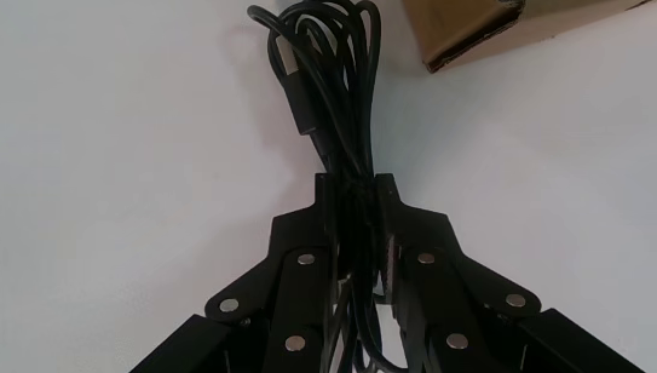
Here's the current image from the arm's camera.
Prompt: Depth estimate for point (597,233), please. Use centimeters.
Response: 22.3

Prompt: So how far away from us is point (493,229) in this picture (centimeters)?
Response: 20.8

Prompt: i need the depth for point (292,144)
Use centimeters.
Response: 18.6

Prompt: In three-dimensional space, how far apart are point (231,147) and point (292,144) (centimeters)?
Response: 2.1

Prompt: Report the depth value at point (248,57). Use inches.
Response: 7.3

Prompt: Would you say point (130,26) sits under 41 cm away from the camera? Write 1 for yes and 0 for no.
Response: 1

